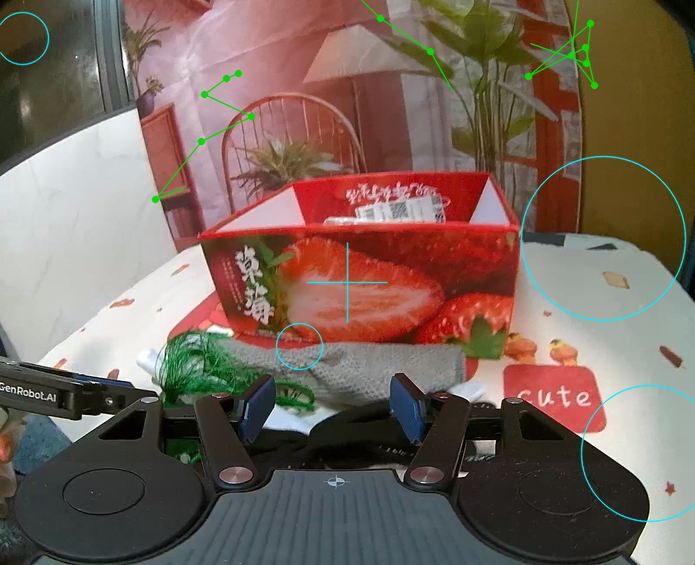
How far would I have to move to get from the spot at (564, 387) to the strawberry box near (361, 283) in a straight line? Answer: 21.2 centimeters.
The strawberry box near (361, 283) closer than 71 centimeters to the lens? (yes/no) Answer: Yes.
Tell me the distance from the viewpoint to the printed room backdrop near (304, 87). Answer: 65.0 centimeters.
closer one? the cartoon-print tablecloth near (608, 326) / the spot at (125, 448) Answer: The spot at (125, 448).
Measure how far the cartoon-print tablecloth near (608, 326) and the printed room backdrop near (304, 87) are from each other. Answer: 76.5 centimeters.
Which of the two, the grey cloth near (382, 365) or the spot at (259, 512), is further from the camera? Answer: The grey cloth near (382, 365).
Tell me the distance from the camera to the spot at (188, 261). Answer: 62.3 centimeters.
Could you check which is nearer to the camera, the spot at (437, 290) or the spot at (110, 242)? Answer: The spot at (437, 290).
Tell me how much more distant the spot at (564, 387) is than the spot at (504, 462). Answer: 17.4 centimeters.
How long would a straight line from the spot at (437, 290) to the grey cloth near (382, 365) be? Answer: 7.8 centimeters.
